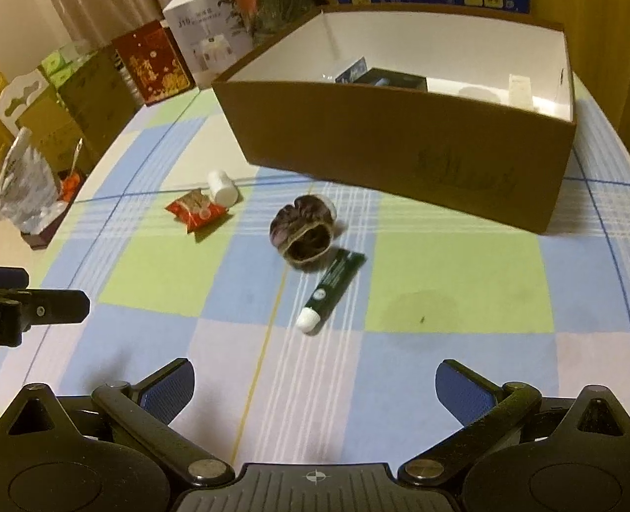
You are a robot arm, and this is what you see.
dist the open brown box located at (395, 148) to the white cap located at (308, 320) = 159 mm.
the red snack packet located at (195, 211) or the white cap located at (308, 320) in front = The white cap.
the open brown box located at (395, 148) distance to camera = 300 mm.
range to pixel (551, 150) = 217 mm.
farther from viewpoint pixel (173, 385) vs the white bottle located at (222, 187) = The white bottle located at (222, 187).
